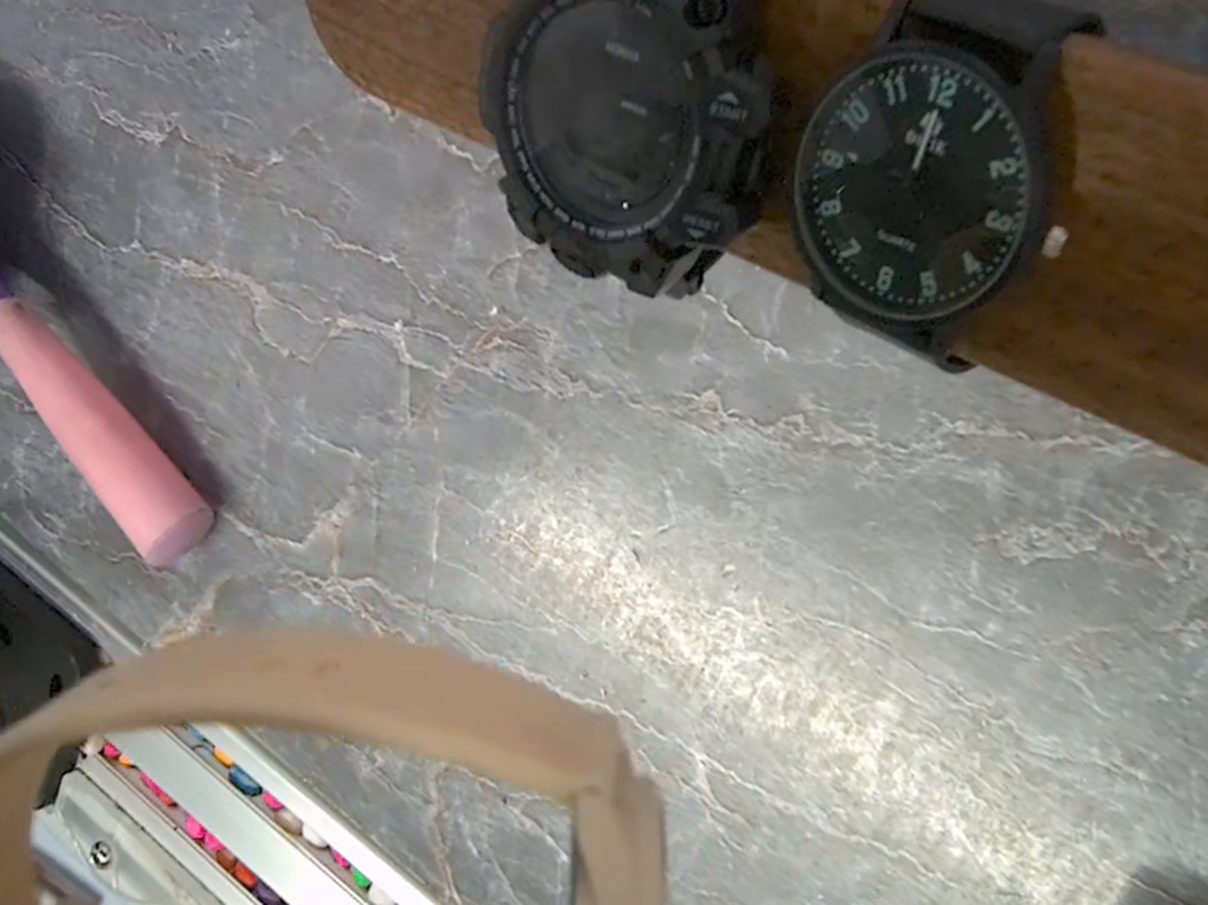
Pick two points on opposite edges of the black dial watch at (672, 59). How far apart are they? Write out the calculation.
Actual size ≈ 4.7 cm
Opposite edges: (509, 10), (772, 90)
Apparent size = √((772 - 509)² + (90 - 10)²) = 275 px
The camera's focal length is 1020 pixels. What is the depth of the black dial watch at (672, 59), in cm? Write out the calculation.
Distance = focal length · actual size / apparent size = 1020 · 4.7 / 275 = 17.4 cm
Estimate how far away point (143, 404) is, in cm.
36.0
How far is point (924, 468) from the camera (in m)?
0.249
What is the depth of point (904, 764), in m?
0.256
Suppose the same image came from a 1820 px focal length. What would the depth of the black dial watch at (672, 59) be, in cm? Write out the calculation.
Distance = focal length · actual size / apparent size = 1820 · 4.7 / 275 = 31.1 cm
